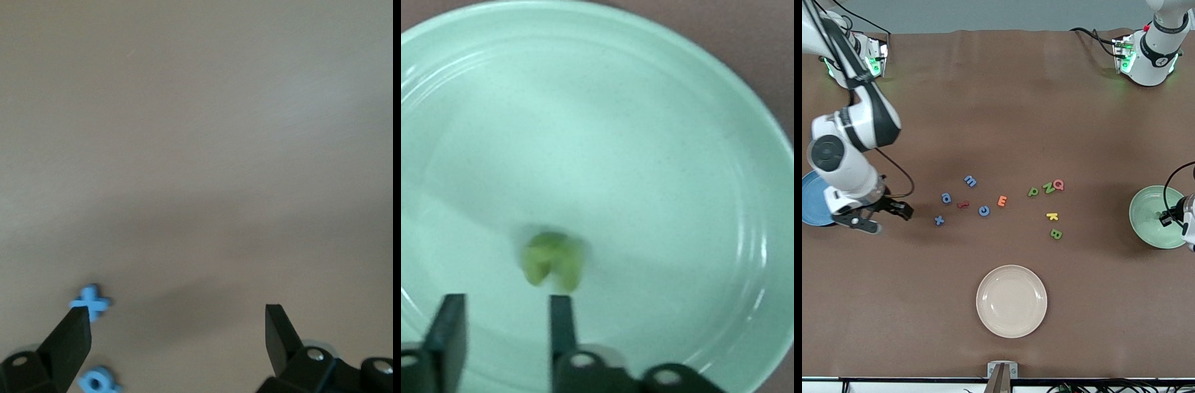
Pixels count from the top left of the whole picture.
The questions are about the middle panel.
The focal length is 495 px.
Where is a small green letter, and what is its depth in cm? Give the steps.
Position in the image: (552, 258)
Opposite edges: (520, 251), (583, 269)
Size in the image = √((583 - 520)² + (269 - 251)²) = 66 px
Real size ≈ 2.8 cm
Distance = focal length · real size / size in the image = 495 · 2.8 / 66 = 21.0 cm
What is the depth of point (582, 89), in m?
0.188
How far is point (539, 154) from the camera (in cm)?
20.1
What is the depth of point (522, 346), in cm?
23.6
